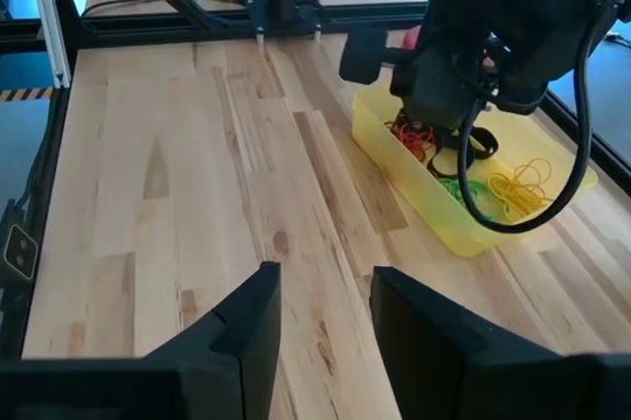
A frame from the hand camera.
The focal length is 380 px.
### After going 100 millimetres forward, am I still short of the shallow translucent yellow plastic bin at (x=424, y=175)? Return JSON.
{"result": true}

### Q: lateral offset of the shallow translucent yellow plastic bin at (x=424, y=175) from the end effector's fingertips. Use millimeters. Return JSON. Positive means left.
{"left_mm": -130}

